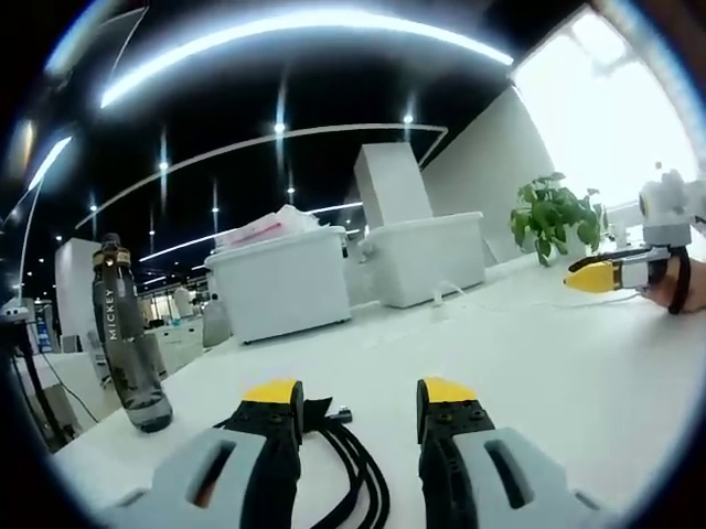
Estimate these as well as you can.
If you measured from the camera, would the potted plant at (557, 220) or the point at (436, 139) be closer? That's the potted plant at (557, 220).
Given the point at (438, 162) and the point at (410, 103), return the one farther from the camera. The point at (438, 162) is the farther one.
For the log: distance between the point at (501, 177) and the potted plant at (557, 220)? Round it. Roughly 2.5 meters in a straight line.
